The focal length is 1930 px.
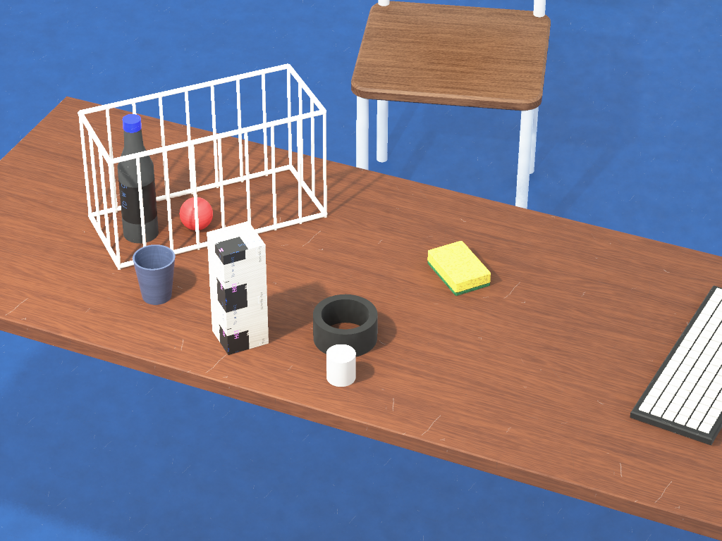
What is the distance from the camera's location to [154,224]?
3261 millimetres

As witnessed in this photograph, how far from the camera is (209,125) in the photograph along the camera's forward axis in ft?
16.801

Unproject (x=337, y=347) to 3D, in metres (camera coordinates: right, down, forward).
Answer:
(-0.036, 0.119, 2.971)

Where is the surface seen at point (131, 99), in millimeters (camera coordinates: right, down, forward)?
(-384, -286, 3220)

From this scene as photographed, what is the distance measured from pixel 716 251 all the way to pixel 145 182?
75.74 inches

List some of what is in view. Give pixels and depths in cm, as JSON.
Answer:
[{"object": "cylinder", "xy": [340, 365], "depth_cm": 294.5}, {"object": "cup", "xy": [154, 272], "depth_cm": 308.1}]

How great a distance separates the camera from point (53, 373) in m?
4.307

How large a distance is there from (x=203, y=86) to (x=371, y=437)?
2.361 ft

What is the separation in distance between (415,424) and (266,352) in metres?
0.286

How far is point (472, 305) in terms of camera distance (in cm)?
313.4

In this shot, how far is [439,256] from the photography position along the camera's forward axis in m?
3.192

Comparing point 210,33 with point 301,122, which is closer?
point 301,122

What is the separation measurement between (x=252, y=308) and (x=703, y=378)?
27.74 inches

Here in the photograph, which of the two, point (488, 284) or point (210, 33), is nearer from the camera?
point (488, 284)

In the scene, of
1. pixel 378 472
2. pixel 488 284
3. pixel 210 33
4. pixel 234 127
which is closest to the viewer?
pixel 488 284

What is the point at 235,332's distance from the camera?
3.009 m

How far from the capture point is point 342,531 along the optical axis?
3916 millimetres

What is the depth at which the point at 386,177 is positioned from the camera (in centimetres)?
342.4
